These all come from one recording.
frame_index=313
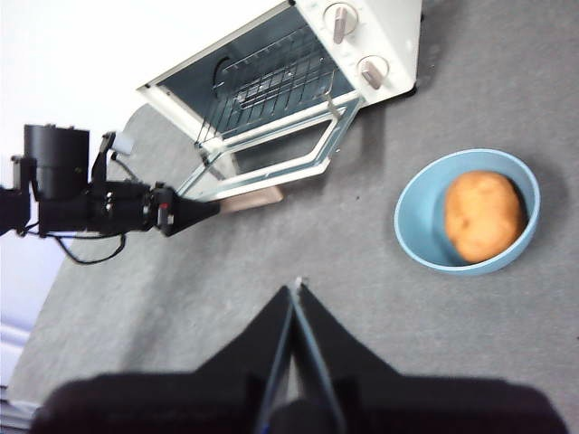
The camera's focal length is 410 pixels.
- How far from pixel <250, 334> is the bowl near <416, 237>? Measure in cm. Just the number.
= 33.0
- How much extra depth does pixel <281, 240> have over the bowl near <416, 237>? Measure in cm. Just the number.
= 15.4
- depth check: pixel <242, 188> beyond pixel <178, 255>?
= No
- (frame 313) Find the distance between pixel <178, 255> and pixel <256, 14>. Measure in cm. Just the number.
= 40.0
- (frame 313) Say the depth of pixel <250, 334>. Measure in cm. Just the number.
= 9.5
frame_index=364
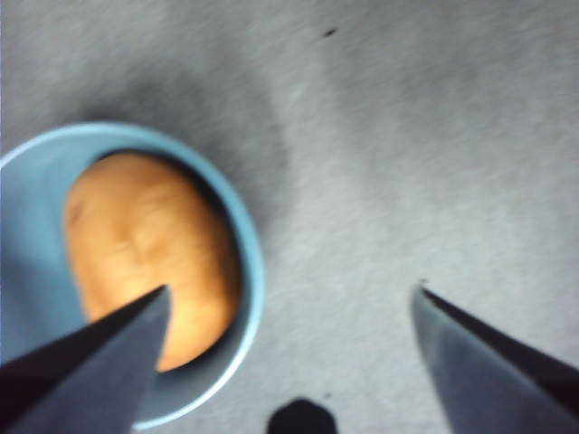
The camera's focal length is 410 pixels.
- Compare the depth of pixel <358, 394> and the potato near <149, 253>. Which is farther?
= pixel <358, 394>
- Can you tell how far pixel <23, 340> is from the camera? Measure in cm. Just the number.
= 18.1
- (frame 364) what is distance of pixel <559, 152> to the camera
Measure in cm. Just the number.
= 20.7
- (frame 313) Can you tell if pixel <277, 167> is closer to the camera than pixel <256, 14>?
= No
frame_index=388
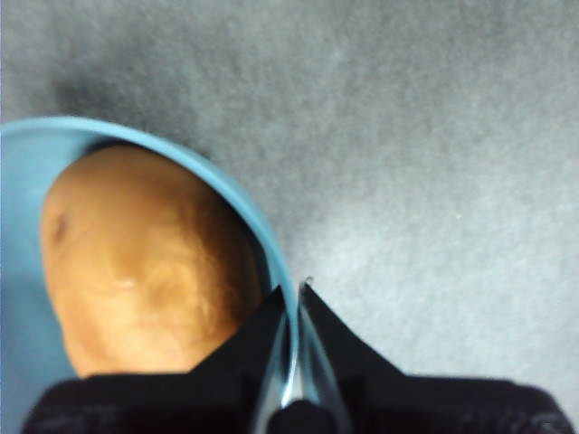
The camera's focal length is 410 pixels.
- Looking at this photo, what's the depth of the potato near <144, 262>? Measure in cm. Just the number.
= 11.2
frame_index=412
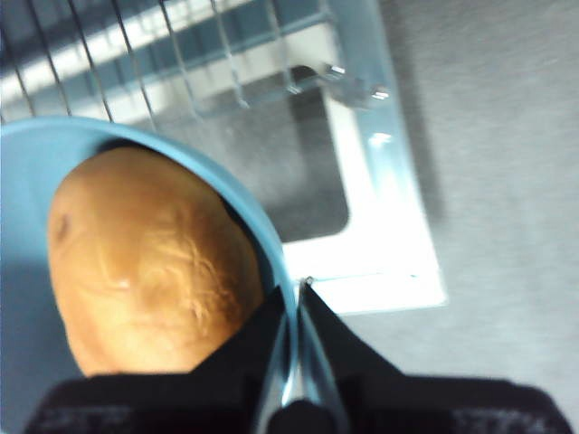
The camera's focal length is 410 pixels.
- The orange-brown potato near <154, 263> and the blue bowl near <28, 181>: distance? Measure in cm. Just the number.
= 6.2
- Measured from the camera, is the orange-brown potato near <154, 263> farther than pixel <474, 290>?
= No
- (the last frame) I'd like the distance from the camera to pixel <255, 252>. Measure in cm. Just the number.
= 13.8
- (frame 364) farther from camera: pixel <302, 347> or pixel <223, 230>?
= pixel <302, 347>
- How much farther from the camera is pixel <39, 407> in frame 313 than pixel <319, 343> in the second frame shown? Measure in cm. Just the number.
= 49.8
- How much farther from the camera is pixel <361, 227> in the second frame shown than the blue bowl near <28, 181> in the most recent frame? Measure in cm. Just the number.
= 7.5
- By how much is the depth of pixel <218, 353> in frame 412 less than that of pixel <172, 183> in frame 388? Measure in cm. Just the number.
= 3.7
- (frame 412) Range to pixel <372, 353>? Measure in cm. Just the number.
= 8.9
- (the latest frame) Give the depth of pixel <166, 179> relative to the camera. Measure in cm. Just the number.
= 12.3
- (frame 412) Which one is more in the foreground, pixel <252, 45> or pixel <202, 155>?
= pixel <202, 155>
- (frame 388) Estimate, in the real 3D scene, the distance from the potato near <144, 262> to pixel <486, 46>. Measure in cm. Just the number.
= 13.3
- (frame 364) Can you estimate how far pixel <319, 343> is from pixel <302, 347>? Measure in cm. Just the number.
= 1.0
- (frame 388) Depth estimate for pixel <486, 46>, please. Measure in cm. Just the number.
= 14.2
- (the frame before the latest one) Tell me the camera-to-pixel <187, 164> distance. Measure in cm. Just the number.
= 10.9
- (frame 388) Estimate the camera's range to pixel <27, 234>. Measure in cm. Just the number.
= 14.9
